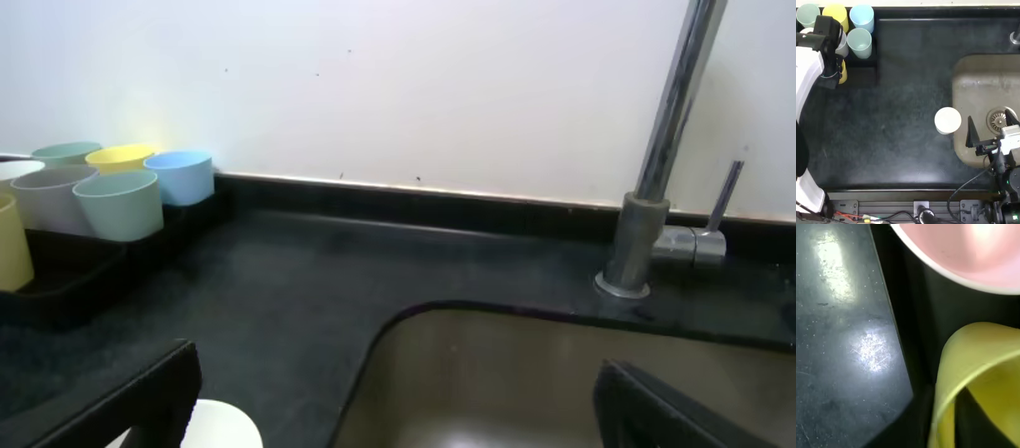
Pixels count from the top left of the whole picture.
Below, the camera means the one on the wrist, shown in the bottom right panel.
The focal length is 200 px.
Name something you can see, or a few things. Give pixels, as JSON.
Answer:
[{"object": "pinkish-white cup", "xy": [1018, 255]}]

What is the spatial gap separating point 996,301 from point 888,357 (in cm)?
8.7

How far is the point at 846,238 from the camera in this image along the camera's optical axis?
133 mm

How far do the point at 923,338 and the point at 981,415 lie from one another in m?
0.078

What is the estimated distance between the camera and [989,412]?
0.123 metres

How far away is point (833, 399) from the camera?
162 millimetres

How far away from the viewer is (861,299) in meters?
0.143

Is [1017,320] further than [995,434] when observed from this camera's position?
Yes

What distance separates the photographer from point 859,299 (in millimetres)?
143

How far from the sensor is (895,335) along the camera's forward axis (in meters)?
0.148

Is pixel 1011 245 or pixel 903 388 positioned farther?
pixel 903 388

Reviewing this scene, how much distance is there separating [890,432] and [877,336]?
0.302 ft

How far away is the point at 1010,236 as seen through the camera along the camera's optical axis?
0.114m

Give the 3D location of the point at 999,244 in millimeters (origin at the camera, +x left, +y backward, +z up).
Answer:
(-56, -117, 56)

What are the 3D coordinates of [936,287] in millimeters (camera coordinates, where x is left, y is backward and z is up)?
(-19, -133, 32)

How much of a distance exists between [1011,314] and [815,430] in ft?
0.575

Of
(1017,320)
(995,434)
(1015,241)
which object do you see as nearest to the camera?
(995,434)

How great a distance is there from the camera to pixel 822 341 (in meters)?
0.151
